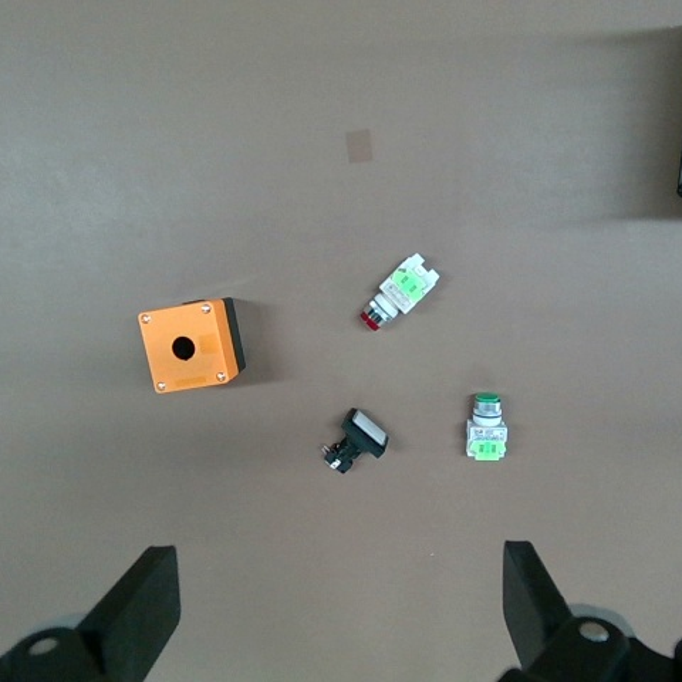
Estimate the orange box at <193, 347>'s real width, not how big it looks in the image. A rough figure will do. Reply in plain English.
The orange box at <193, 347>: about 3 inches.
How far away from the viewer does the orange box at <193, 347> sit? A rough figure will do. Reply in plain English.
Looks like 20 inches.
